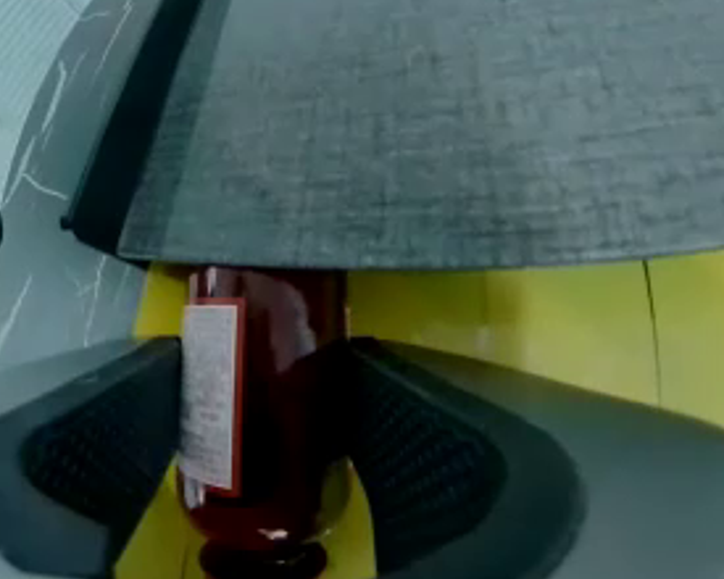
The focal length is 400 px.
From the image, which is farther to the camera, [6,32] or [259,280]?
[6,32]

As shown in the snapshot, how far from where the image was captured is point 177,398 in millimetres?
97

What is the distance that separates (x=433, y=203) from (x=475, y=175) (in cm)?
1.0

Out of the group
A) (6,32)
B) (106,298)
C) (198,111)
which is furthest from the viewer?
(6,32)

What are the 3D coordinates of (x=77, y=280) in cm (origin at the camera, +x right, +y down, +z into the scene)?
(-15.1, 0.5, 18.6)

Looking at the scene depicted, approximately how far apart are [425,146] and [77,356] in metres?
0.089

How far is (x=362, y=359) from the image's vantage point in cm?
10.2

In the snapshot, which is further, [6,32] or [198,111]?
[6,32]

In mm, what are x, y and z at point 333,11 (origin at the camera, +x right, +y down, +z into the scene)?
(-6, -80, 97)

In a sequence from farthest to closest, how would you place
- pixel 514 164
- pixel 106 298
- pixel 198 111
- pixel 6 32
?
1. pixel 6 32
2. pixel 106 298
3. pixel 198 111
4. pixel 514 164

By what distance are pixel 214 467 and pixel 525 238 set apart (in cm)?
8.4

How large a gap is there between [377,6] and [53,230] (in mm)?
229

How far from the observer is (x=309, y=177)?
89 mm

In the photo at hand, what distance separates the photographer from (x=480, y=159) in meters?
0.079

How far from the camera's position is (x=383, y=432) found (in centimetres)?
9.6

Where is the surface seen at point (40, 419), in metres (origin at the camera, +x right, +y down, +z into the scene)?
(-0.048, 0.025, 0.053)

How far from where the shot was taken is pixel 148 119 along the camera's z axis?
0.102 metres

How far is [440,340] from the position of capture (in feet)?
0.437

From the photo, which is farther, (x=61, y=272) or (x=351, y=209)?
(x=61, y=272)

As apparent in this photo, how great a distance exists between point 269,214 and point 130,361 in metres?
0.046

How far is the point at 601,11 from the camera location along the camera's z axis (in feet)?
0.248

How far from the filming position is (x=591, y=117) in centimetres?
7.4
